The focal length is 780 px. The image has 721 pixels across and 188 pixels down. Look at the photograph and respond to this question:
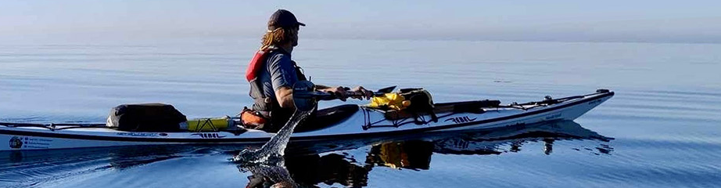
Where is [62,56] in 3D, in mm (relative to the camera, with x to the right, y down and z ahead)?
(-20574, -2629, 52625)

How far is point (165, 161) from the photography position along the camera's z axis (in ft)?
33.6

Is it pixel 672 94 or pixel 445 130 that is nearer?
pixel 445 130

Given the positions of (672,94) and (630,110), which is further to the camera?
(672,94)

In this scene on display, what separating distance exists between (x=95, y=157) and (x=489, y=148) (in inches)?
236

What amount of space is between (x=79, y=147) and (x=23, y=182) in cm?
208

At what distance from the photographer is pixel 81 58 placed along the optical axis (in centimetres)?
4866

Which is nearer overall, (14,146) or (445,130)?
(14,146)

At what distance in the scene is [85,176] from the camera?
9.13m

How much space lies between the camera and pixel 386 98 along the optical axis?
44.3 ft

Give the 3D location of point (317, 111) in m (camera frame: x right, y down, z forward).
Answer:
(-0.70, 0.28, 12.42)

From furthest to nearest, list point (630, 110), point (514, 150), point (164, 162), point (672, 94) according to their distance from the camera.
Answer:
point (672, 94)
point (630, 110)
point (514, 150)
point (164, 162)

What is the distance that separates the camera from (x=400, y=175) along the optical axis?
9715 mm

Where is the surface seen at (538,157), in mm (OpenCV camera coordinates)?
(2619, 932, 11648)

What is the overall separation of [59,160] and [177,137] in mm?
1800

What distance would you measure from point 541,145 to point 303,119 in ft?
13.0

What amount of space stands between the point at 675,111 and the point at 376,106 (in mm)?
8886

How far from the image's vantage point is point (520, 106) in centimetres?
1528

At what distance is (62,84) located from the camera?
26.2 meters

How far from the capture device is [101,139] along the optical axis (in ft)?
35.8

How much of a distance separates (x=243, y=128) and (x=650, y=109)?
38.9ft

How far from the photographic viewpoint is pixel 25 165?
9.70 m

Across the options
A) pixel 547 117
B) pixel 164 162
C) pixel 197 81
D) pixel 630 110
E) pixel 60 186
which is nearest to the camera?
pixel 60 186
